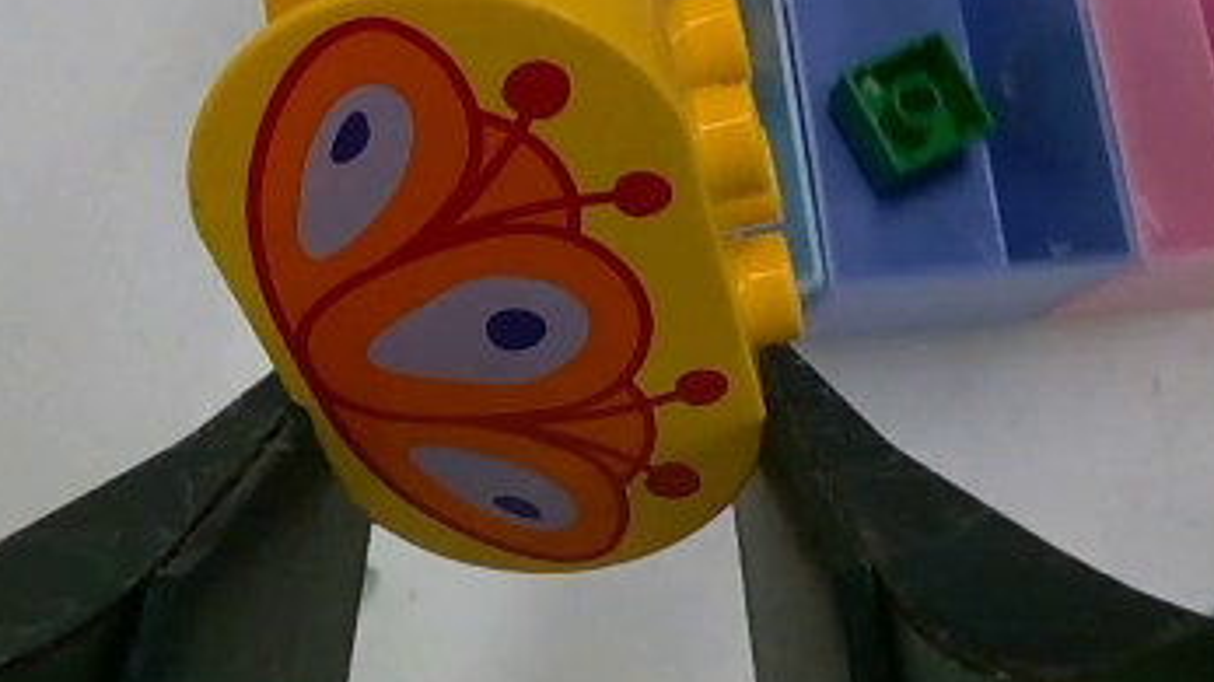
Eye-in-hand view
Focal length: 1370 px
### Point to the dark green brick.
column 914, row 110

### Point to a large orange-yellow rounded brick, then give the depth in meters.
column 488, row 267, 0.105 m

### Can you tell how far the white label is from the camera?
This photo doesn't show any white label.

